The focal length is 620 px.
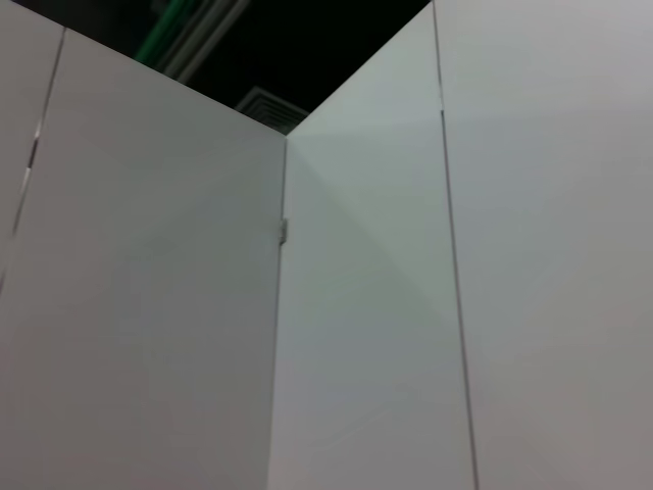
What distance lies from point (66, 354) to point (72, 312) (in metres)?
0.05

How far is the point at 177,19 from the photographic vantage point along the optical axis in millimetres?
2331

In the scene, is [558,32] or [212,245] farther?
[212,245]

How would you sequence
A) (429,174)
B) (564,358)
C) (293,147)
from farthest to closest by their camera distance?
(293,147) → (429,174) → (564,358)

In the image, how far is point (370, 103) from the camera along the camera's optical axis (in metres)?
0.89

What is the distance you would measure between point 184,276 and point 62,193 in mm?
195

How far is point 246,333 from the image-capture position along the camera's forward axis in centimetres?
92.8

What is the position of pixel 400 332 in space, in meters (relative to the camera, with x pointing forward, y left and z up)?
(0.711, -0.077, -0.099)

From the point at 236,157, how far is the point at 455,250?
18.90 inches

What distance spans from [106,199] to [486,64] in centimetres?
52.8

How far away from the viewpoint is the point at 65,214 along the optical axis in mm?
816

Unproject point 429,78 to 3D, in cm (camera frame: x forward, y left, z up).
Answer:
(77.6, -12.0, 21.1)

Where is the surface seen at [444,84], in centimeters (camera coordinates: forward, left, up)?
(74.6, -13.3, 19.5)

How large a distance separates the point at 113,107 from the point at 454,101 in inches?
19.58

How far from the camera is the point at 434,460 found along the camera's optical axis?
622 millimetres

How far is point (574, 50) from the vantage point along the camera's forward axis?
58.5 cm

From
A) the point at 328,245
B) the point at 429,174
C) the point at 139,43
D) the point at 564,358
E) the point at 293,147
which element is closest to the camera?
the point at 564,358

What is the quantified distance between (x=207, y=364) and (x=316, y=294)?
0.18 m

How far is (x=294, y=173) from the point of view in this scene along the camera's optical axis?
104.6cm

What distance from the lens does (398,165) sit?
790 mm

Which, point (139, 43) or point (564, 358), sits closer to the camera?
point (564, 358)

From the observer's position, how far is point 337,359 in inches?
31.74

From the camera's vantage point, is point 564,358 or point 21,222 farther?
point 21,222
